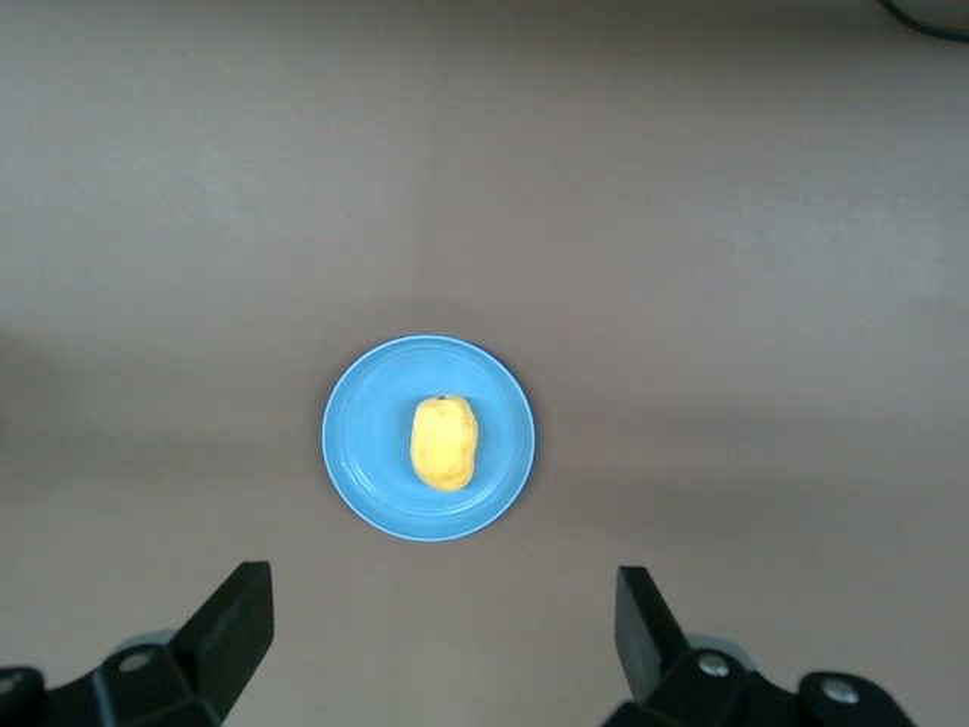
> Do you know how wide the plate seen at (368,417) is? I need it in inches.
7.9in wide.
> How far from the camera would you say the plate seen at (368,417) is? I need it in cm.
The depth is 56.0cm.
